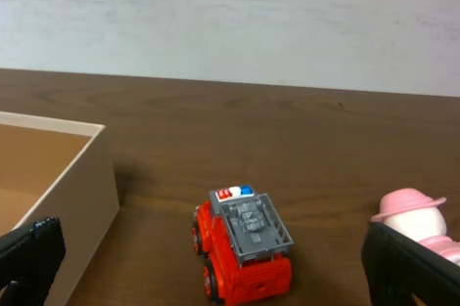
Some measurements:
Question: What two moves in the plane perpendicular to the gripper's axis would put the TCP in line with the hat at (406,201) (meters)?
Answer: 0.179 meters to the right; 0.108 meters down

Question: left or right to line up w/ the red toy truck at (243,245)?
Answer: Right

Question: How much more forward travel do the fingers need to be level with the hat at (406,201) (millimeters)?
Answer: 162 millimeters

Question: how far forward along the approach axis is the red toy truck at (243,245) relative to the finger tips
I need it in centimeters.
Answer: 9.3 centimeters

